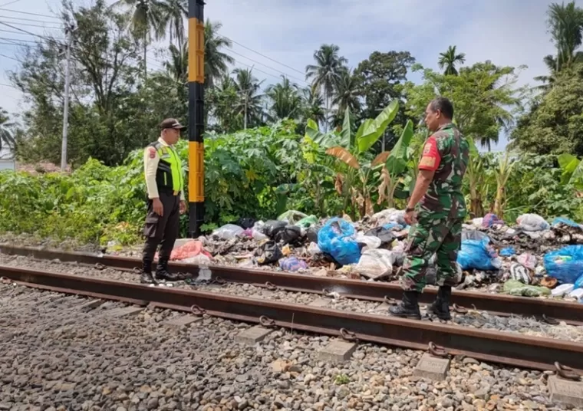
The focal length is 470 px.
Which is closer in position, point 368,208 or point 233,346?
point 233,346

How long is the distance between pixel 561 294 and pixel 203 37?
287 inches

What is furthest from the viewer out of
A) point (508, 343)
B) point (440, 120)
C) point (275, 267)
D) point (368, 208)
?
point (368, 208)

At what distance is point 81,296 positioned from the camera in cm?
530

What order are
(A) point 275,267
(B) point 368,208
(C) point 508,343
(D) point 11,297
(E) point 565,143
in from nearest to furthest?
1. (C) point 508,343
2. (D) point 11,297
3. (A) point 275,267
4. (B) point 368,208
5. (E) point 565,143

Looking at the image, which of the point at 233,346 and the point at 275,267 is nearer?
the point at 233,346

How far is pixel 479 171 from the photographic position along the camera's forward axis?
9547 mm

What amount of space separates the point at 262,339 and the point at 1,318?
8.61 ft

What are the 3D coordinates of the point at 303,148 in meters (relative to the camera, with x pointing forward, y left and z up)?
(10.32, -0.26, 1.26)

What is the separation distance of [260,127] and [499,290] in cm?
728

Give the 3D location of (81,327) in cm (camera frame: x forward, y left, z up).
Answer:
(417, 187, -108)

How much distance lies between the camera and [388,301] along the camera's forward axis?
16.2 feet

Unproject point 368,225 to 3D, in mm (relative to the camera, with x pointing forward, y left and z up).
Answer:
(8508, -1402, -356)

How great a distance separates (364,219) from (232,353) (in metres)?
5.87

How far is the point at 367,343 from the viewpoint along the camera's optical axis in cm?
377

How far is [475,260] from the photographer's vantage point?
232 inches

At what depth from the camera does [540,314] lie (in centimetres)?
443

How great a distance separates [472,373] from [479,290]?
2.44 metres

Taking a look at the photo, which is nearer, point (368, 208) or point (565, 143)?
point (368, 208)

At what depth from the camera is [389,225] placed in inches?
298

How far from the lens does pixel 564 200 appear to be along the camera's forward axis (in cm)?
1016

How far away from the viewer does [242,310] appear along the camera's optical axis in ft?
14.4

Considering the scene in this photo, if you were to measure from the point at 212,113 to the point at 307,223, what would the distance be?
40.1 m
